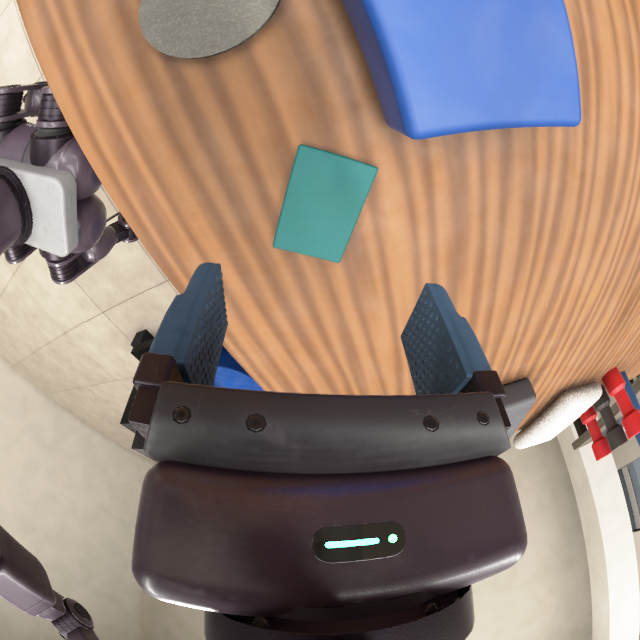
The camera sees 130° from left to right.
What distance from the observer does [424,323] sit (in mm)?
122

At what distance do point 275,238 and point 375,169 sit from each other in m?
0.097

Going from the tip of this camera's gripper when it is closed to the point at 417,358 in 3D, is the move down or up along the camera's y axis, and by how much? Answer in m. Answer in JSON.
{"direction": "down", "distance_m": 0.025}

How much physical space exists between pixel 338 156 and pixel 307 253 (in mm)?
86

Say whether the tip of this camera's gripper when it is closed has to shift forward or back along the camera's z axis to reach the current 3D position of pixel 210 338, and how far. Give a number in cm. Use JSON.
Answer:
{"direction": "back", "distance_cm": 2.7}

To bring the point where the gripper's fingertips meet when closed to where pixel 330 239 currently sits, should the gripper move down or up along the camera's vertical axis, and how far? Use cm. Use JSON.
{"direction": "up", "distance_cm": 5.8}

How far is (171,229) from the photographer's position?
0.706 ft

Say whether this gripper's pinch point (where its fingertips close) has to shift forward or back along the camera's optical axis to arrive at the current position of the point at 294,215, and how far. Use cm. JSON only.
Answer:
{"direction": "forward", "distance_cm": 7.8}

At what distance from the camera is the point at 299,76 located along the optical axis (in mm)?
136

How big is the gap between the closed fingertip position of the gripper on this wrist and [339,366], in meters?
0.235

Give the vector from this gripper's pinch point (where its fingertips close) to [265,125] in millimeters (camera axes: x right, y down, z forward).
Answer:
(-39, -127, 30)

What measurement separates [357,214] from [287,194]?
0.184ft

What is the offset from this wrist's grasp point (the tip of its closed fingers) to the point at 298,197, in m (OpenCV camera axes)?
(-0.017, -0.084, 0.067)

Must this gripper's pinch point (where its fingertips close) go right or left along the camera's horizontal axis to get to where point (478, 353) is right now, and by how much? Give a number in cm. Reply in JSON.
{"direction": "right", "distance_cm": 5.8}

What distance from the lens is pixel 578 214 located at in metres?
0.190

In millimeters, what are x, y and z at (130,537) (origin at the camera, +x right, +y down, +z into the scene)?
(-2881, 3306, 2700)

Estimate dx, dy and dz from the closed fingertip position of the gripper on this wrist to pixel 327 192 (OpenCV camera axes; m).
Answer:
(0.005, -0.087, 0.064)

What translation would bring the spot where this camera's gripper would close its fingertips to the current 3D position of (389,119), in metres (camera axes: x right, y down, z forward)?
(0.042, -0.115, 0.009)

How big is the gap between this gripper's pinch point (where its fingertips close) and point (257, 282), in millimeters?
145

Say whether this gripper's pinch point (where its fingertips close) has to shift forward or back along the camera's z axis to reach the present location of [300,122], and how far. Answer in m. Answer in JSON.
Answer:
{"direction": "forward", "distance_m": 0.029}
